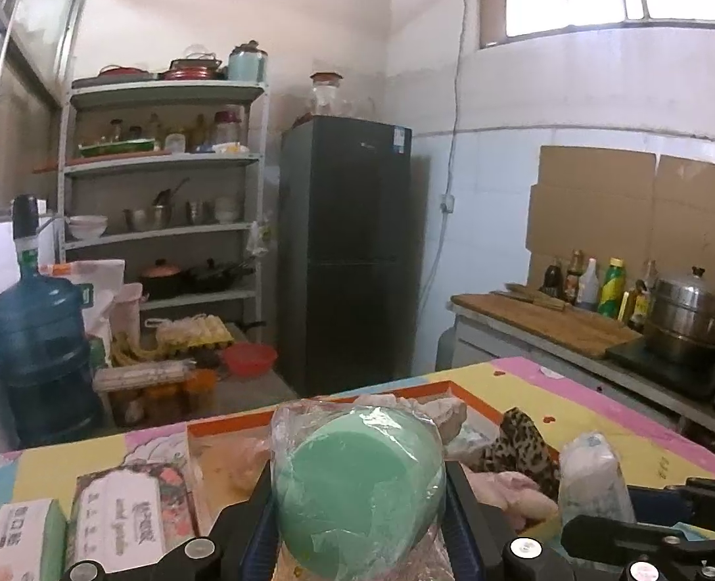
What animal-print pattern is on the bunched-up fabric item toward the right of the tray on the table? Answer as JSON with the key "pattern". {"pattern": "leopard"}
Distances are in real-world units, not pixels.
Quick check: how far is pixel [342, 268] from pixel [624, 71]? ~165.0 centimeters.
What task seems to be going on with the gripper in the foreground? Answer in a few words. Holding a plastic-wrapped green object
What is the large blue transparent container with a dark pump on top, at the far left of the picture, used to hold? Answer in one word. Water
Give me the direct distance from the dark fridge near [349, 244] to pixel [669, 496]. ~196.3 centimeters.
